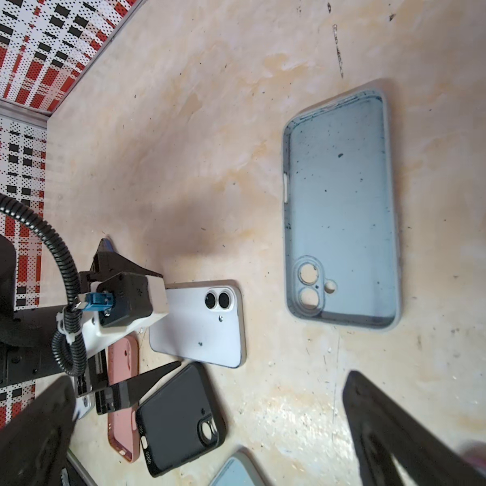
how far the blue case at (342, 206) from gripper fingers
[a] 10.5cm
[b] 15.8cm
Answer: b
